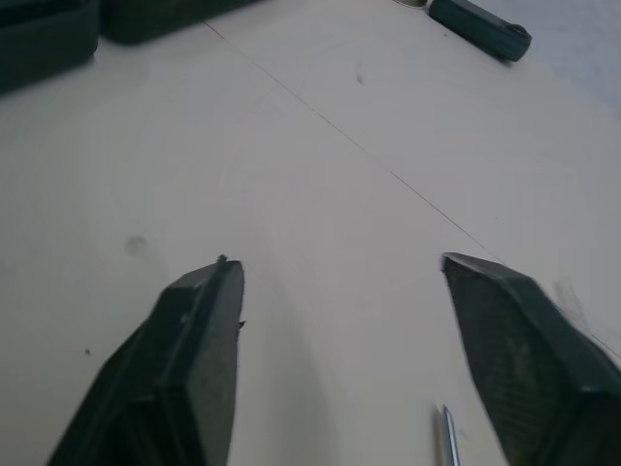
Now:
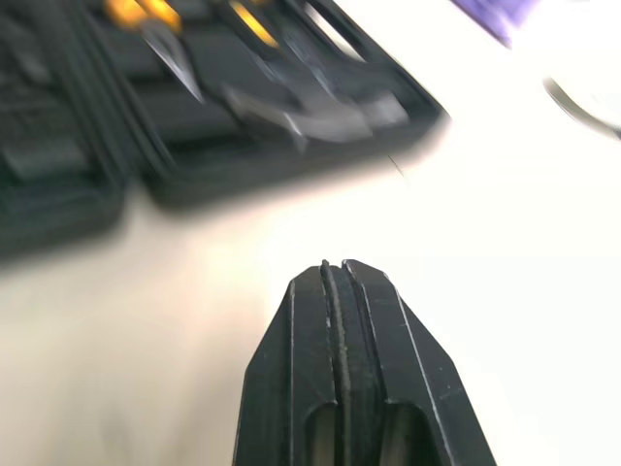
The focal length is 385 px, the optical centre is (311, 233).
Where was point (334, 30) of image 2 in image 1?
out of view
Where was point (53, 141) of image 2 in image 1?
out of view
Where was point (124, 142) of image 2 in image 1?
out of view
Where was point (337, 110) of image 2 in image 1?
out of view
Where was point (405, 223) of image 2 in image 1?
[220, 79]
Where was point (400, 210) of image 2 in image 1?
[215, 70]
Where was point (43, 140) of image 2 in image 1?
out of view
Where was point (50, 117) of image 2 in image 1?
out of view
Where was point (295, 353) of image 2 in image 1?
on the gripper
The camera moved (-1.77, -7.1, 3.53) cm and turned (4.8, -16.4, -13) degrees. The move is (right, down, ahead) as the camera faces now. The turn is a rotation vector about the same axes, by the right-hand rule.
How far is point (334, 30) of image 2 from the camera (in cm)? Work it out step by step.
Match in image 1: out of view, so can't triangulate
Estimated depth ≈ 26.7 cm
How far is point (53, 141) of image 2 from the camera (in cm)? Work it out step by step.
Match in image 1: out of view, so can't triangulate
Estimated depth ≈ 15.2 cm
